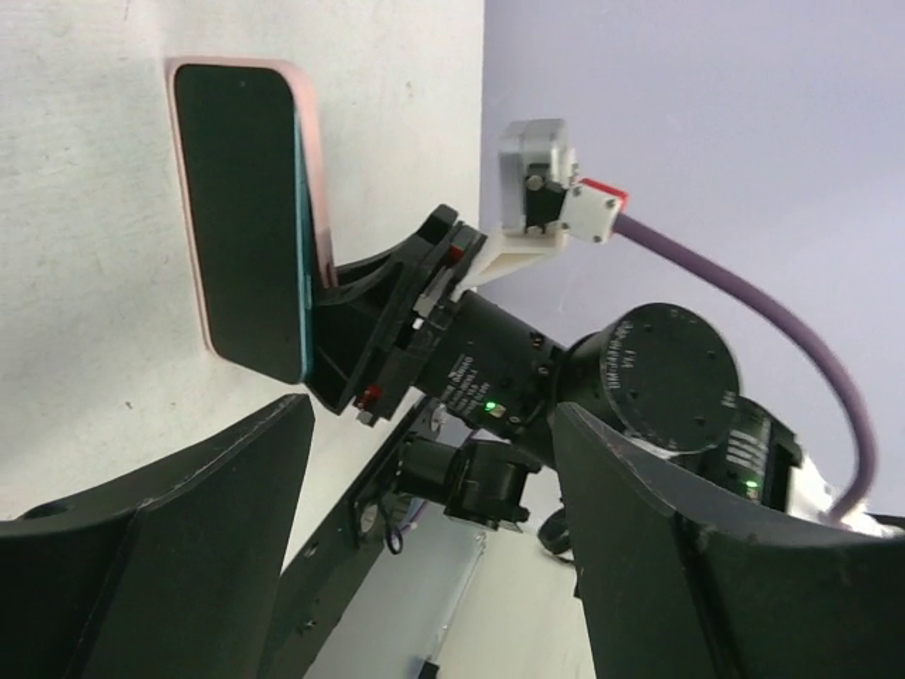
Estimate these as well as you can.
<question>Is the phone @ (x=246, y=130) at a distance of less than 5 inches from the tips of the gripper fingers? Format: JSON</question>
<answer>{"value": false}</answer>
